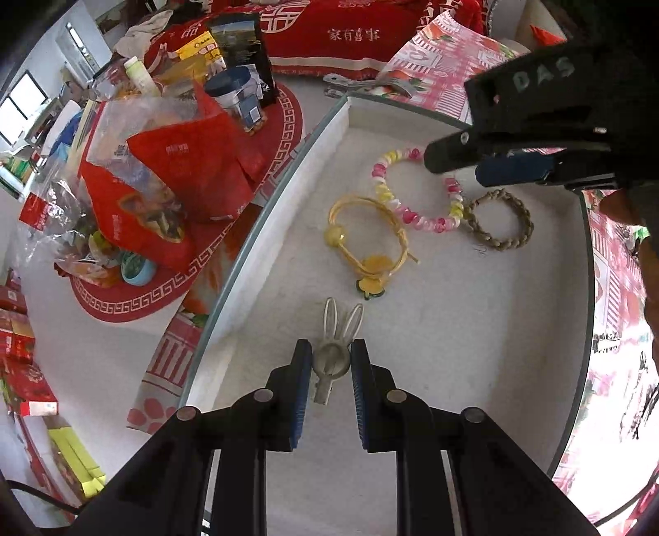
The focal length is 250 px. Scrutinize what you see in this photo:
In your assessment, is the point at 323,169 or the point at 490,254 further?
the point at 323,169

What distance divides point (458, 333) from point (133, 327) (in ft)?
1.664

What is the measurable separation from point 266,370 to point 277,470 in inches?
2.46

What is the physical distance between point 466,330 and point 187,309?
6.38 inches

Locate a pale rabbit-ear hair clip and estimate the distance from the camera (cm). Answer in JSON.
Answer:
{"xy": [331, 354], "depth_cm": 12.9}

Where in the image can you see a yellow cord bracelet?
[366,231]

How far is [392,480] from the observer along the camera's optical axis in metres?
0.110

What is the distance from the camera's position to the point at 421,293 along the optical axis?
139 millimetres

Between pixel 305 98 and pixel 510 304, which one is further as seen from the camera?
pixel 305 98

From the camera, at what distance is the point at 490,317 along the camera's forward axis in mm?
132

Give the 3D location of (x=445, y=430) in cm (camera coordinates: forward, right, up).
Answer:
(6.3, 3.5, -4.6)

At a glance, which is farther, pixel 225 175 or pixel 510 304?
pixel 225 175

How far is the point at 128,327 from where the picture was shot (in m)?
0.365

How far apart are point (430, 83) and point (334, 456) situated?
0.356 m

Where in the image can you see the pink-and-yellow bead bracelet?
(412, 220)

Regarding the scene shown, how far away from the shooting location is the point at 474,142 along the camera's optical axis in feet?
0.300

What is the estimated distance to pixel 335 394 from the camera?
0.126m

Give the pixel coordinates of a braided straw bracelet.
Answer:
(506, 243)

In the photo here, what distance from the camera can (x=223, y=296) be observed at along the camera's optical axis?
0.115m

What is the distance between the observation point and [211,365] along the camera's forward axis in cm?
11.9

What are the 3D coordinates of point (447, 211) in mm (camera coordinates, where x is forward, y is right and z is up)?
(152, 76, 46)
